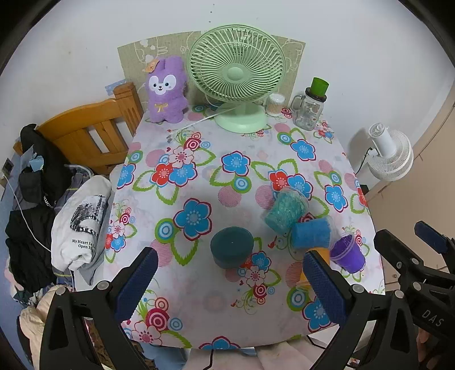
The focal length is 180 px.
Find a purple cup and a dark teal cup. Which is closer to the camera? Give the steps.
Purple cup: pixel (346, 255), depth ≈ 28.2 cm
Dark teal cup: pixel (231, 246), depth ≈ 24.2 cm
Comparison: 24.2 < 28.2
Closer to the camera: dark teal cup
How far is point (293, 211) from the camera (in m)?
0.325
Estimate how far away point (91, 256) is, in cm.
38.4
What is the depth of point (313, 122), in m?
0.492
